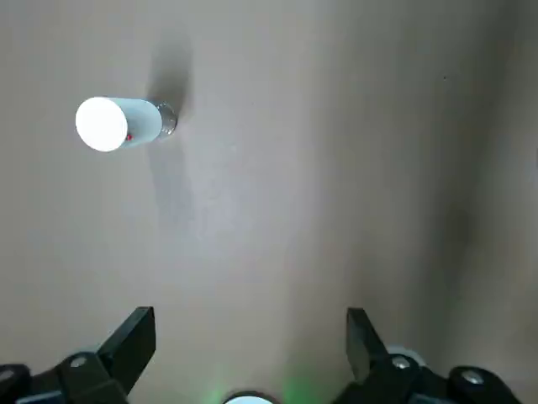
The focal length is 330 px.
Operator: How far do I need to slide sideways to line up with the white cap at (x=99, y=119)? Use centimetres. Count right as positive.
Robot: -19
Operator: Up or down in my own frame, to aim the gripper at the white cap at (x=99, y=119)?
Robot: up
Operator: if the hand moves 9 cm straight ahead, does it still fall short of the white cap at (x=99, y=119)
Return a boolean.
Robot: true
